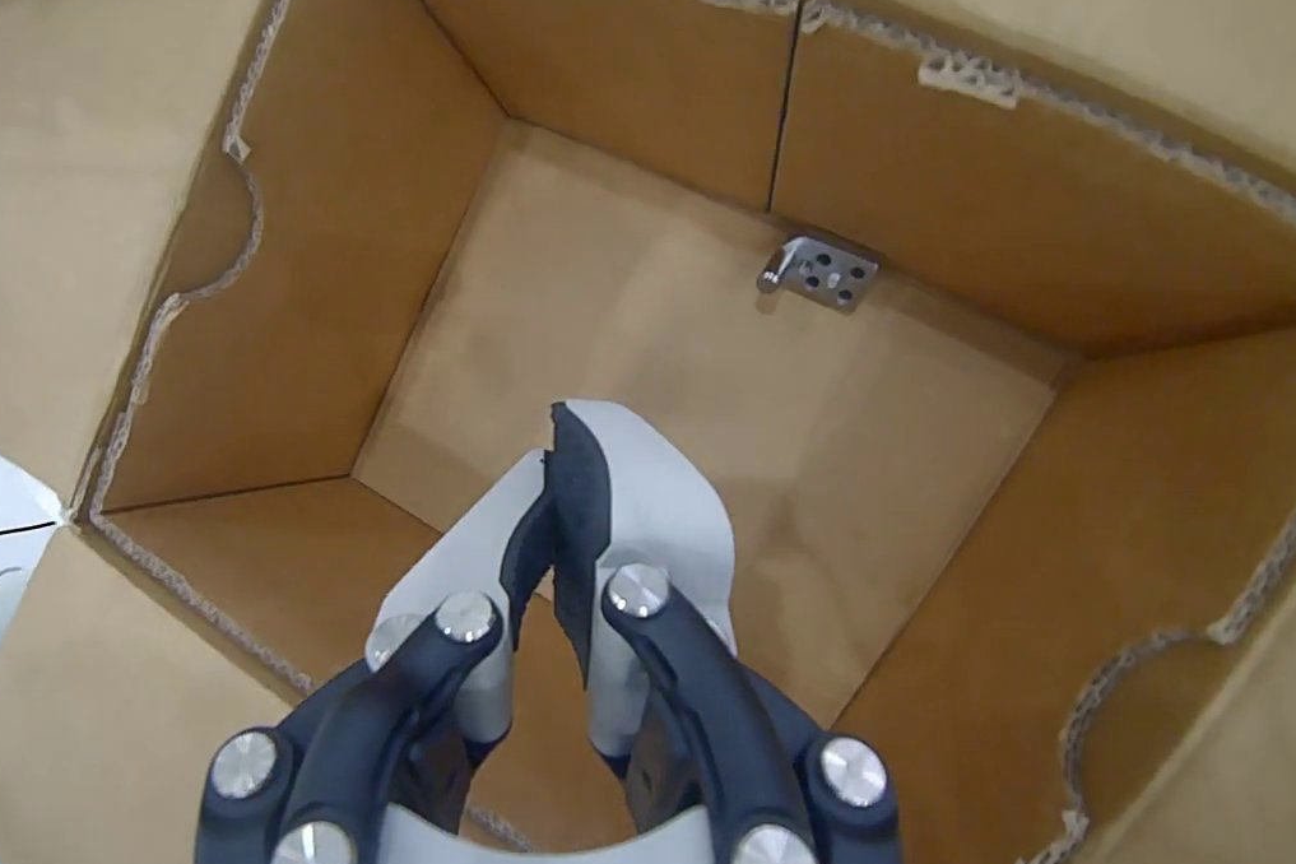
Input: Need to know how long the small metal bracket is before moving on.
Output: about 4.6 cm
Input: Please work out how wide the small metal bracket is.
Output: about 2.6 cm
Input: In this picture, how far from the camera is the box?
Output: about 25.3 cm
